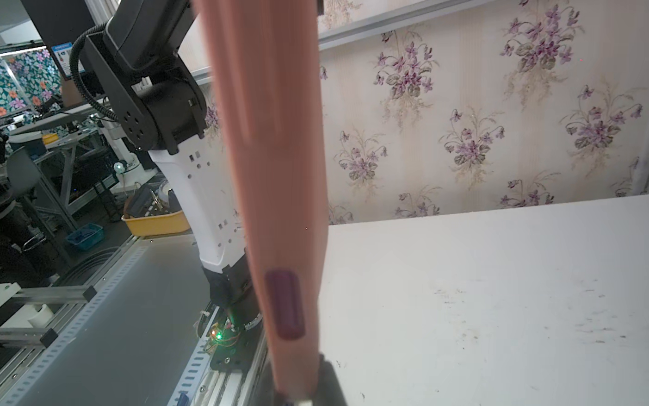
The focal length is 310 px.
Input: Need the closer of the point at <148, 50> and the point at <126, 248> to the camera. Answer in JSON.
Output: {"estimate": "point at <148, 50>"}
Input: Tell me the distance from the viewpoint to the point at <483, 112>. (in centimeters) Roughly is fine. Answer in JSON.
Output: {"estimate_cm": 67}
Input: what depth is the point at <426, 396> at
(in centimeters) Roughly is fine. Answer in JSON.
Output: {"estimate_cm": 42}
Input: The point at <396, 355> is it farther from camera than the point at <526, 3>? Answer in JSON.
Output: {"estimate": false}
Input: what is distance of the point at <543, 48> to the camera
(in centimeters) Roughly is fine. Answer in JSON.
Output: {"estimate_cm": 61}
